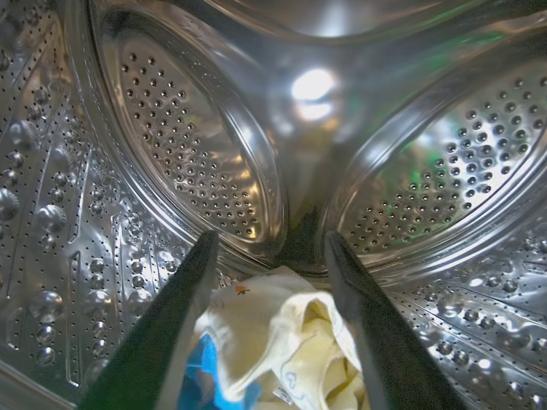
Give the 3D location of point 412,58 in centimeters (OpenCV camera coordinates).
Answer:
(12.1, -12.8, 23.7)

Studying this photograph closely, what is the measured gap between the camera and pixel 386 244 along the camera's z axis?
0.35 meters

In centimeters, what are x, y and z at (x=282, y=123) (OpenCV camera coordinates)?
(1.0, -8.4, 28.8)

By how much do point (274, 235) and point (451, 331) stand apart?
209 mm

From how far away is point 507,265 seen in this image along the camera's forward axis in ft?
0.88

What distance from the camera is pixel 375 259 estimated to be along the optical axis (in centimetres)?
35.9

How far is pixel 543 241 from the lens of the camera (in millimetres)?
249

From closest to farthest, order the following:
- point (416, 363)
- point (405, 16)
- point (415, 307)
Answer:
point (416, 363), point (405, 16), point (415, 307)

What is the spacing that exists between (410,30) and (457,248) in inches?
9.28

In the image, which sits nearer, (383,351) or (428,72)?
(383,351)

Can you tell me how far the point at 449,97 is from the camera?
0.26 metres

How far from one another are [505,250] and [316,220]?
0.636 ft

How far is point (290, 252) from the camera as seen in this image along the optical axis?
1.194 feet

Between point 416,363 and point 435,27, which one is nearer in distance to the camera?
point 416,363

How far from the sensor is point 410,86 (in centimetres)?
25.3

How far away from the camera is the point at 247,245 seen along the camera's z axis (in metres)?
0.37

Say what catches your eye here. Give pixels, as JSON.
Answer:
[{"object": "pale yellow clothes", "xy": [277, 324]}]
